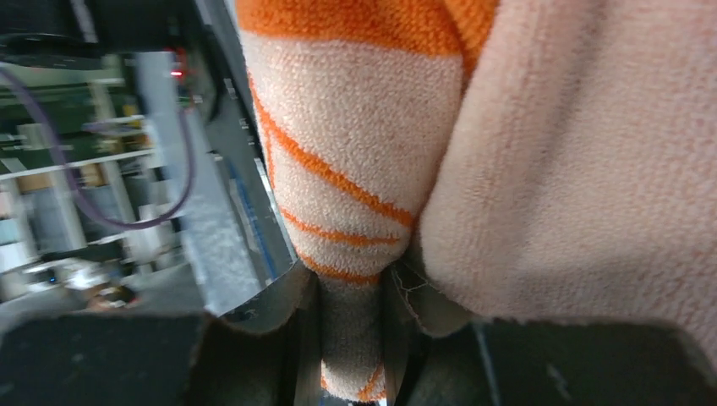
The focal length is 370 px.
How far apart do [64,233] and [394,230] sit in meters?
3.152

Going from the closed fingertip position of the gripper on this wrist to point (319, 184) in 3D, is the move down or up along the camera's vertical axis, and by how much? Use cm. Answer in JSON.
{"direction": "up", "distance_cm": 2.1}

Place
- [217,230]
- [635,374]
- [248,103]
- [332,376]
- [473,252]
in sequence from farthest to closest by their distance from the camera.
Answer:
[217,230], [248,103], [332,376], [473,252], [635,374]

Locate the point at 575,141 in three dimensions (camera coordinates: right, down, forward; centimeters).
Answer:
(5.0, -1.4, 8.3)

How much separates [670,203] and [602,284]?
24mm

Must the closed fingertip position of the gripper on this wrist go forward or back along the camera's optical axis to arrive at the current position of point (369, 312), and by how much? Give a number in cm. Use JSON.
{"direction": "back", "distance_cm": 4.2}

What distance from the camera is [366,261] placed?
0.099 m

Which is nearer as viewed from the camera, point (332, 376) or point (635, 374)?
point (635, 374)

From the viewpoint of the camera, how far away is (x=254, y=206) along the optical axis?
0.312 metres

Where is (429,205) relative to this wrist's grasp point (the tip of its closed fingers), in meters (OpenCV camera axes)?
(0.021, -0.016, -0.053)

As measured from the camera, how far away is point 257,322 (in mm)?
68

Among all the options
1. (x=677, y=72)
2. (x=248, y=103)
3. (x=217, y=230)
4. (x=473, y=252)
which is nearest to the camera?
(x=677, y=72)

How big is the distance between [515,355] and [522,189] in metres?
0.062

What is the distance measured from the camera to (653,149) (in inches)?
2.95

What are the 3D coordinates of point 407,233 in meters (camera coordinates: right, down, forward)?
(0.014, 0.008, 0.100)

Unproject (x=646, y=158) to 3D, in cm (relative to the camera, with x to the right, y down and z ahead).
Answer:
(6.1, -1.0, 7.6)

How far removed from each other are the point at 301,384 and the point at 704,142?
94 millimetres

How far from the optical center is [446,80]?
79 millimetres

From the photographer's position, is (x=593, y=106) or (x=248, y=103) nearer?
(x=593, y=106)

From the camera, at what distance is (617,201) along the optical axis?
80 mm

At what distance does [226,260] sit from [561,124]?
0.451 m

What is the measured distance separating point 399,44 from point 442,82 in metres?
0.013

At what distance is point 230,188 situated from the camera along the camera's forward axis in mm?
347

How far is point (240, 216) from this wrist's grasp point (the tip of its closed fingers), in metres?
0.224

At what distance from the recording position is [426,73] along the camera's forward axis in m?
0.077

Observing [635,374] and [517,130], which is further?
[517,130]

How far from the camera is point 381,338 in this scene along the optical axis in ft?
0.388
